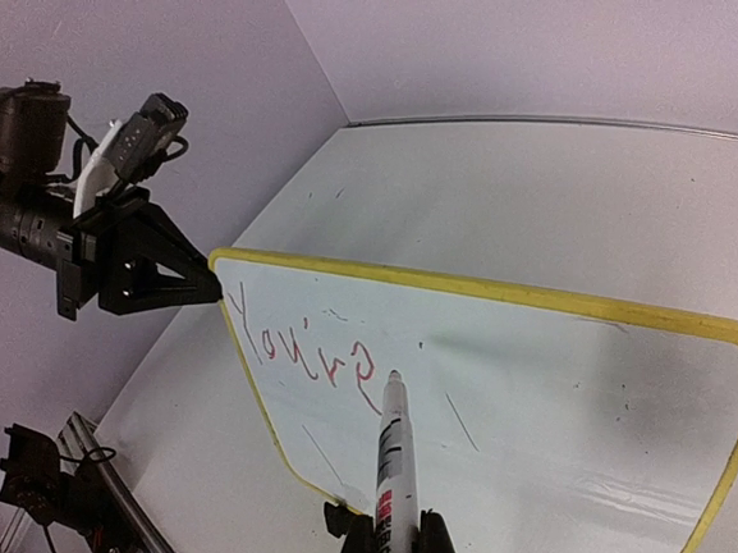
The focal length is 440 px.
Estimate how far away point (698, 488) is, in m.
0.134
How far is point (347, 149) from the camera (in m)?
0.747
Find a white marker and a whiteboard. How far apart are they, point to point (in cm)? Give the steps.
White marker: at (397, 508), depth ≈ 9.9 cm
Whiteboard: at (586, 425), depth ≈ 15.6 cm
Difference across the image ≈ 7.2 cm
Depth difference = 15.6 - 9.9 = 5.7 cm
Distance = sqrt(difference across the image^2 + depth difference^2) = sqrt(7.2^2 + 5.7^2) = 9.2 cm
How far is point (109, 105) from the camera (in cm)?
48.7
